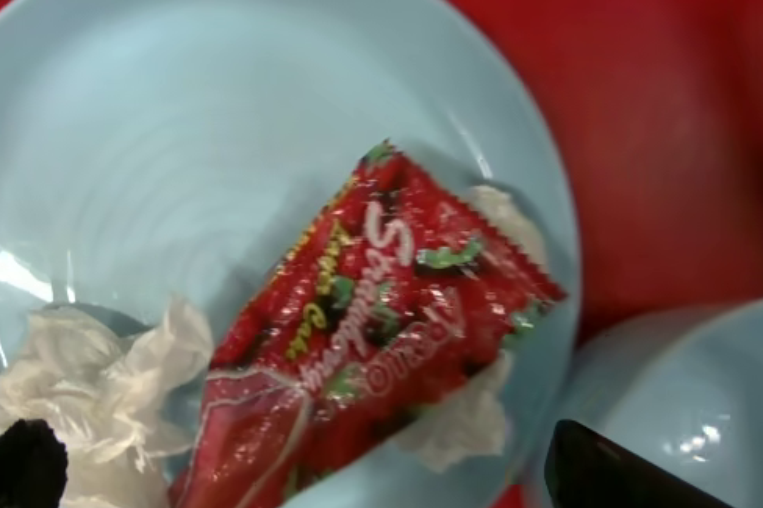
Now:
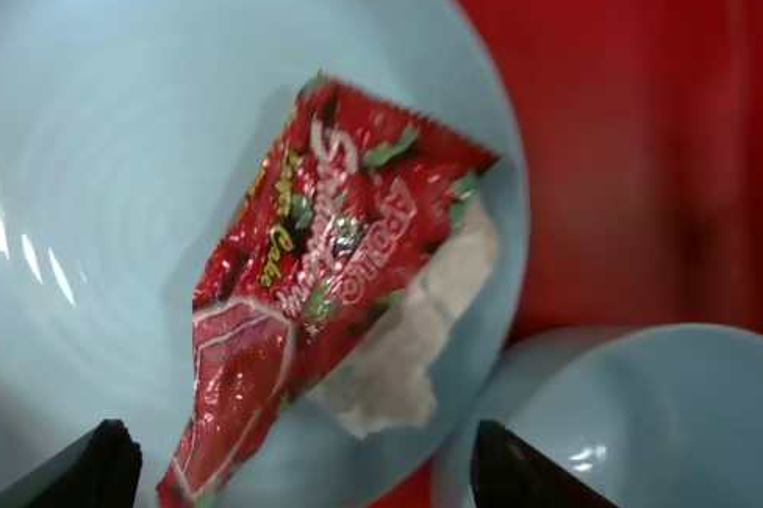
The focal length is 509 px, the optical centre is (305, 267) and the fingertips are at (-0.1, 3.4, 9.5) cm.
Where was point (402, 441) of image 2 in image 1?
[479, 471]
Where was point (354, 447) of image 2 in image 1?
[431, 483]
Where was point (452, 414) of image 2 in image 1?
[532, 430]
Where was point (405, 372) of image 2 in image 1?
[473, 403]
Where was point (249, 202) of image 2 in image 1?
[286, 268]
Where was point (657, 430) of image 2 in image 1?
out of view
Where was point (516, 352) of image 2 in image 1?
[594, 346]
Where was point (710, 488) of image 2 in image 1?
out of view
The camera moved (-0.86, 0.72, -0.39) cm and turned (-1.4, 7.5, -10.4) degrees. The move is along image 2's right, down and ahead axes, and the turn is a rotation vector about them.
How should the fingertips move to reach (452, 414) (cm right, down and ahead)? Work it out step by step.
Same point in image 1: (532, 430)
Lens distortion: small
Corrected for the turn = (532, 430) rotated by (1.4, -7.5, 10.4) degrees = (425, 440)
Disparity in x = 425 - 452 = -27 px
Pixels from centre = 425 - 305 = 120 px
Depth = (focal length · move right - pixels from centre · move ahead) / disparity = (509 · (-0.86) - 120 · (-0.39)) / (-27) = (-437.74 - (-46.8)) / (-27) = -390.94 / (-27) = 14.5 cm
Right of the camera = (x - centre x) · depth / focal length = (452 - 305) · 14.5 / 509 = 4.2 cm
Down from the camera = (y - centre y) · depth / focal length = (414 - 267) · 14.5 / 509 = 4.2 cm
From the fingertips = (right, down, depth) - fingertips = (4.2, 4.2, 14.5) - (-0.1, 3.4, 9.5) = (4.3, 0.8, 5.0) cm
Between the fingers? no
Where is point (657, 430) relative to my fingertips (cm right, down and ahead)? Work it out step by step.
Same point in image 1: out of view, so can't triangulate
Depth ≈ 17.4 cm
Right of the camera ≈ 12.2 cm
Down from the camera ≈ 5.7 cm
From the fingertips = (right, down, depth) - fingertips = (12.2, 5.7, 17.4) - (-0.1, 3.4, 9.5) = (12.3, 2.3, 7.9) cm
Between the fingers? no
